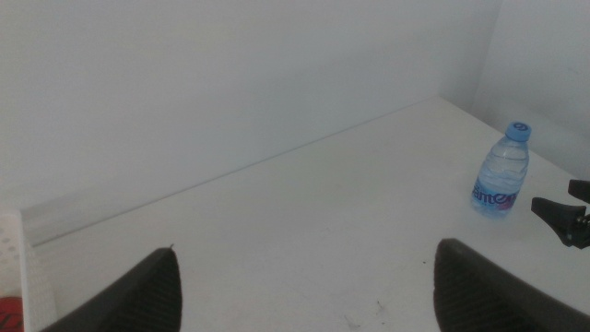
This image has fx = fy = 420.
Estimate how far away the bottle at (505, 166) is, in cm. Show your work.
Actual size ~ 15.7 cm
Opposite edges: (484, 215), (524, 124)
Apparent size = sqrt((524 - 484)**2 + (215 - 124)**2) = 99 px
Depth = focal length * actual size / apparent size = 420 * 15.7 / 99 = 66.6 cm
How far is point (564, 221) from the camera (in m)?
0.514
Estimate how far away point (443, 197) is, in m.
0.717
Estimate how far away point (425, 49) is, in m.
0.853
